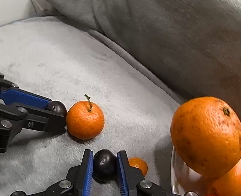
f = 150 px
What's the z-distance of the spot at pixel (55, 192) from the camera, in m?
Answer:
0.063 m
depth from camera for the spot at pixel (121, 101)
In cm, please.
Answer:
19.4 cm
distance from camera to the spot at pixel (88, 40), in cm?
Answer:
28.5 cm
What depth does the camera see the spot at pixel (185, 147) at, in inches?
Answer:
4.0 in
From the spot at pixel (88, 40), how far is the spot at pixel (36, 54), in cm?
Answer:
11.0 cm
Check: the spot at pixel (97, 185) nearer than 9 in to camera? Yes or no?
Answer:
yes
